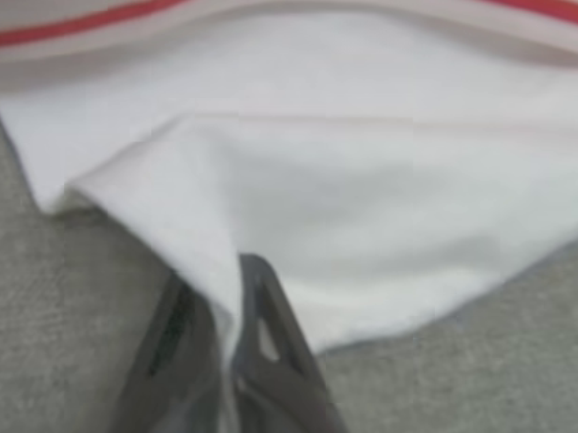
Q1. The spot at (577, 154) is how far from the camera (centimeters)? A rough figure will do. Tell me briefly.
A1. From the viewpoint of this photo, the spot at (577, 154) is 13 centimeters away.

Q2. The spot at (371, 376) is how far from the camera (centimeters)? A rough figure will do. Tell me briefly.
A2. From the viewpoint of this photo, the spot at (371, 376) is 11 centimeters away.

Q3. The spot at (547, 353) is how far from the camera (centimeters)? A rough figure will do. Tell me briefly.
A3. From the viewpoint of this photo, the spot at (547, 353) is 12 centimeters away.

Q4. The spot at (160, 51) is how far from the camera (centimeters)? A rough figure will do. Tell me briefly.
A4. From the viewpoint of this photo, the spot at (160, 51) is 11 centimeters away.

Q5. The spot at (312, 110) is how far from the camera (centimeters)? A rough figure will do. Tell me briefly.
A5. From the viewpoint of this photo, the spot at (312, 110) is 12 centimeters away.

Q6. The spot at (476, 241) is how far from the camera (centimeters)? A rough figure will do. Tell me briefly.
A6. From the viewpoint of this photo, the spot at (476, 241) is 12 centimeters away.

